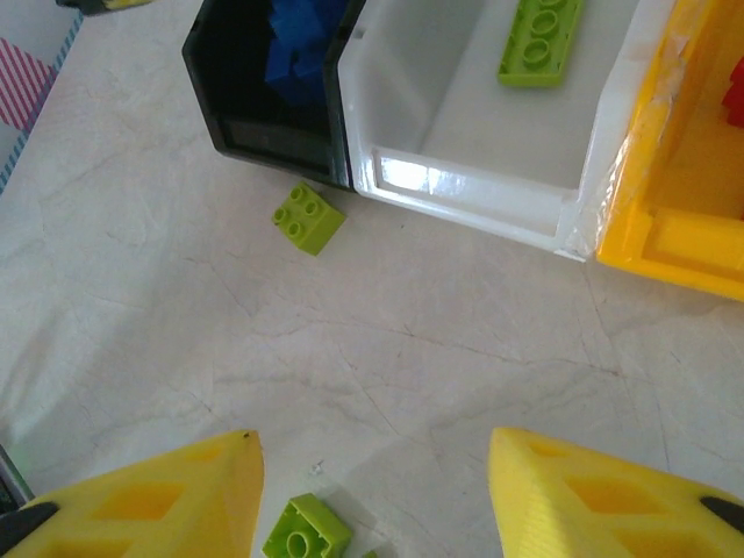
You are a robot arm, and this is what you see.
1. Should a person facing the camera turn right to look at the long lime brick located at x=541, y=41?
No
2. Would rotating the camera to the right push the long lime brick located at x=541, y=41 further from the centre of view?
No
